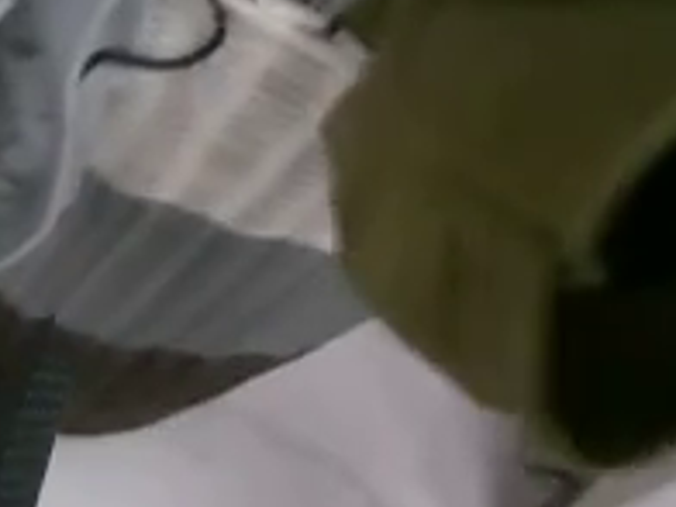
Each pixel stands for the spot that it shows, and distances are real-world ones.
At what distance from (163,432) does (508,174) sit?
0.748 m

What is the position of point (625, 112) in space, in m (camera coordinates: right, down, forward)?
(0.040, -0.019, 0.156)

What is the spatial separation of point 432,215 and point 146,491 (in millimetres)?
699

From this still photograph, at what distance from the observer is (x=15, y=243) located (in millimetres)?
500

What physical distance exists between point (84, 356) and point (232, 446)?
221mm

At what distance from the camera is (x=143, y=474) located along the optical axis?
2.857 ft

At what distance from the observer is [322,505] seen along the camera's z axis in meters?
0.931

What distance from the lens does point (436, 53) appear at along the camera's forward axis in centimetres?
22.6

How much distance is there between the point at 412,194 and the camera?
0.223 meters

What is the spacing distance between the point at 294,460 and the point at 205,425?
0.083 m

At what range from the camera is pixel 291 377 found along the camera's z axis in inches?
38.75

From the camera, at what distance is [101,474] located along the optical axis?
33.67 inches

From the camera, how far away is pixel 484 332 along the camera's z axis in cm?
19.3

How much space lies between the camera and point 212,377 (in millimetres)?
797

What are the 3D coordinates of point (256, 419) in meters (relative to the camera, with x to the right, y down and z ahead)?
(-0.067, 0.142, 0.947)

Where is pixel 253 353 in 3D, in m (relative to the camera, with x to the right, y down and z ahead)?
(-0.056, 0.070, 0.772)
